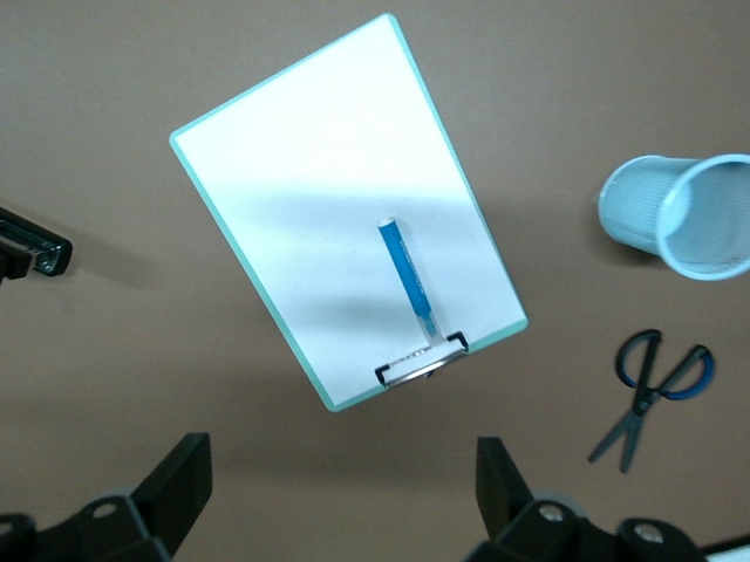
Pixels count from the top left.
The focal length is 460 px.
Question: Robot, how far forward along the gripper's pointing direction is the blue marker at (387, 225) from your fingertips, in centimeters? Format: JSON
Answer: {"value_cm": 25.2}

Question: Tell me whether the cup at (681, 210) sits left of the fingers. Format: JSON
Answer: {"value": false}

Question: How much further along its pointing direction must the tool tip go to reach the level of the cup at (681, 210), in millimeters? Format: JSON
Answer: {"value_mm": 252}

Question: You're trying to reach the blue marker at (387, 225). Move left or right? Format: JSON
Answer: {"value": "right"}

